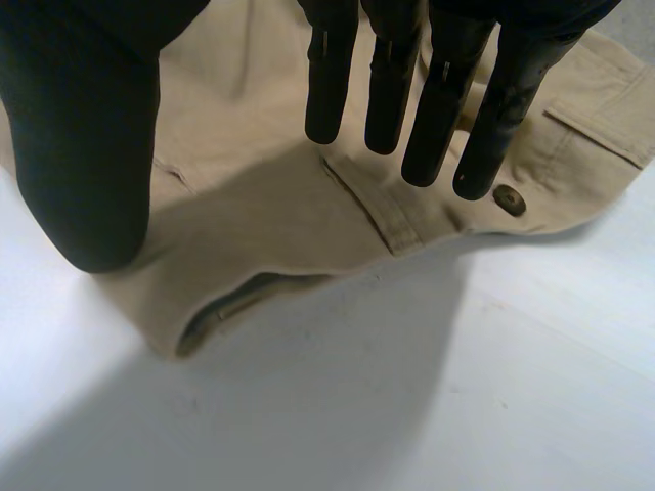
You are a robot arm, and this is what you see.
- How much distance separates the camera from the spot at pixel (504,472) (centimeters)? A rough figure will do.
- Close to 22 centimeters.
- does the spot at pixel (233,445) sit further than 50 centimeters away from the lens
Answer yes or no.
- No.
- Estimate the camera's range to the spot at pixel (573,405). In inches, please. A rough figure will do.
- It's roughly 10 inches from the lens.
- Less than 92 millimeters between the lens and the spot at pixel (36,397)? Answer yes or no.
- No.
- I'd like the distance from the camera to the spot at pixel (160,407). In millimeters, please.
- About 223 millimeters from the camera.
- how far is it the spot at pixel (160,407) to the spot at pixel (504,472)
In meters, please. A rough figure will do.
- I'd say 0.19 meters.
